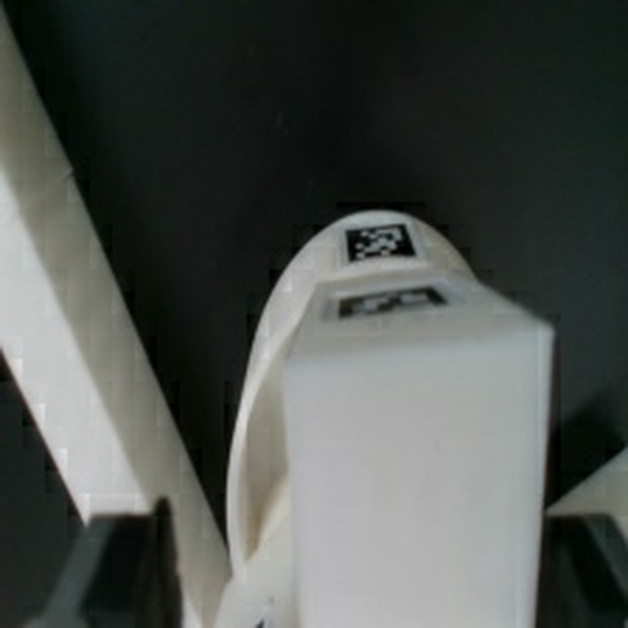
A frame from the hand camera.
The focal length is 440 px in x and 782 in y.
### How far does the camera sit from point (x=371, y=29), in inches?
5.5

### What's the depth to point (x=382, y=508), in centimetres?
6.1

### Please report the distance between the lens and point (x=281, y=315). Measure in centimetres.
13.9

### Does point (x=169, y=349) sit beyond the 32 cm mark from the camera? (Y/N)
N

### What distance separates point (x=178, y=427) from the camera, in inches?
6.6

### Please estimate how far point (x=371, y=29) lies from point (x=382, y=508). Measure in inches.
4.1

